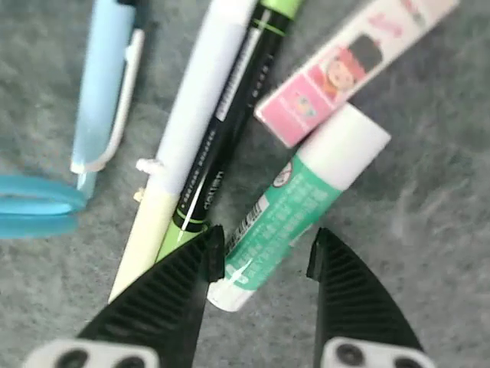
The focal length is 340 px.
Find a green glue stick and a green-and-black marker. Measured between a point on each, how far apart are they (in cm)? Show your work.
Green glue stick: pixel (342, 147), depth ~ 10.1 cm
Green-and-black marker: pixel (272, 17), depth ~ 9.8 cm
Difference across the image ~ 4.2 cm
Depth difference = 10.1 - 9.8 = 0.3 cm
Distance = sqrt(difference across the image**2 + depth difference**2) = sqrt(4.2**2 + 0.3**2) = 4.2 cm
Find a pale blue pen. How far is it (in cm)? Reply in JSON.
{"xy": [116, 34], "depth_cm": 10.1}
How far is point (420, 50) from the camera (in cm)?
10.7
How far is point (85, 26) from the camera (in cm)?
10.6
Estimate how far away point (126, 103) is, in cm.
11.2
